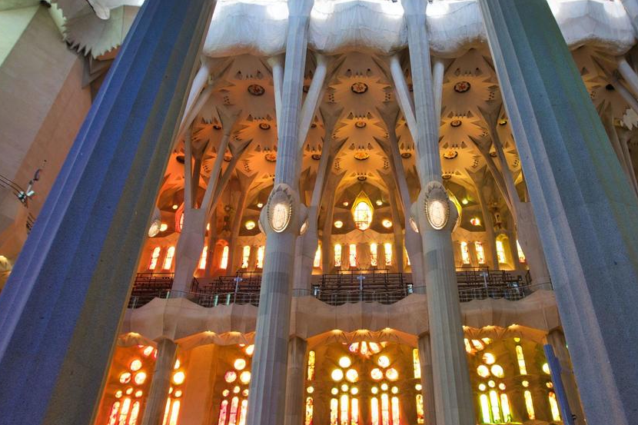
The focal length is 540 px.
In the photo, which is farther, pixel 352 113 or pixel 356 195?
pixel 356 195

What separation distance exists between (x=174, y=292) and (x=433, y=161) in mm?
8794

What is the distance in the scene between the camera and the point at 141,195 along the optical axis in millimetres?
4146

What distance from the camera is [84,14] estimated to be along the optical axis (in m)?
16.5

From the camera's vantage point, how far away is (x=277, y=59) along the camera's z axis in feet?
54.4

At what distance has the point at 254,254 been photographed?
23636mm

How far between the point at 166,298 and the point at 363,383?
7921mm

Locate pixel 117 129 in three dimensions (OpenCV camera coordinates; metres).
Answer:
(-1.48, -0.63, 4.26)

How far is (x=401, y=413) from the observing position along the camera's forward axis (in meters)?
19.6

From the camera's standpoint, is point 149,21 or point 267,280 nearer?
point 149,21

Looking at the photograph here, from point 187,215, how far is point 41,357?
1518cm

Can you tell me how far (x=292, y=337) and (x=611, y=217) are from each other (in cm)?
1249

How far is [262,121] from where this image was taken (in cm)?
2086

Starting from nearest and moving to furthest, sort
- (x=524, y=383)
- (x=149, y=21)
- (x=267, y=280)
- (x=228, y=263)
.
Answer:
(x=149, y=21), (x=267, y=280), (x=524, y=383), (x=228, y=263)

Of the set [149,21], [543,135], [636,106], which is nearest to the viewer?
[543,135]

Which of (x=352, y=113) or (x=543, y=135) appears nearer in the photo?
(x=543, y=135)

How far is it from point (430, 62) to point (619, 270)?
14.1 metres

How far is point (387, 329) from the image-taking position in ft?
51.6

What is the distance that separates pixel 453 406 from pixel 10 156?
11.9m

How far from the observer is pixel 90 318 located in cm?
356

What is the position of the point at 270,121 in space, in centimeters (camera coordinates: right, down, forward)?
(-177, -345, 2075)

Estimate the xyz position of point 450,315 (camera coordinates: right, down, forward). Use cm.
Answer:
(283, 218, 1144)

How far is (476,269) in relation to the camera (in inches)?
894
